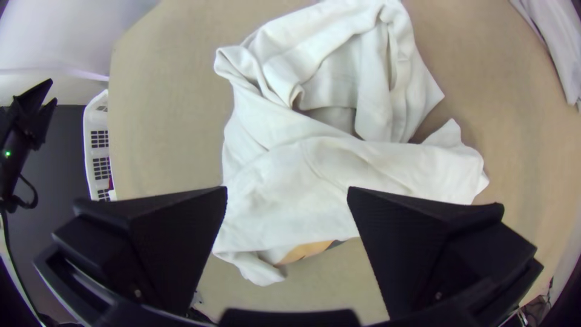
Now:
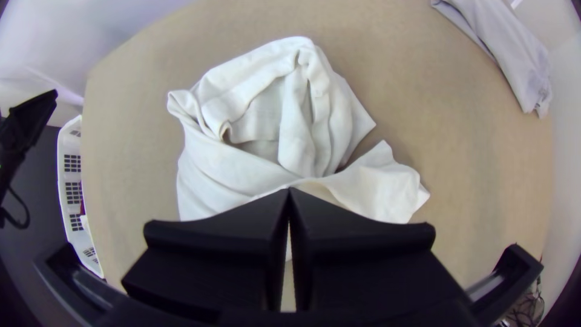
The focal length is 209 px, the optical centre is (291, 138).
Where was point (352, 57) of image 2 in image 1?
[417, 23]
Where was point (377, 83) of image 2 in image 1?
[443, 53]
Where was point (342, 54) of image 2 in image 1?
hidden
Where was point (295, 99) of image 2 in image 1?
[378, 60]
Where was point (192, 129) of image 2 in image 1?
[249, 94]
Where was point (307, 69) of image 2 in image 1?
[394, 28]
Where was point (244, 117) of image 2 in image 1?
[314, 80]
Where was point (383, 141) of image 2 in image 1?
[452, 119]
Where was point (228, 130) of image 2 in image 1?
[300, 94]
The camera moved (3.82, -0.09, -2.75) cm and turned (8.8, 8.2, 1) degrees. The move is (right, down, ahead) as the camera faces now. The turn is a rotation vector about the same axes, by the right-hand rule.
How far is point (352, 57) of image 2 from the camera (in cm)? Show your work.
Match in image 1: (417, 23)
Lens distortion: too large to triangulate
Depth by eye ≈ 25.1 cm
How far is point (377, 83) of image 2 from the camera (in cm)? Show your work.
Match in image 1: (443, 53)
Lens distortion: too large to triangulate
Depth by eye ≈ 24.2 cm
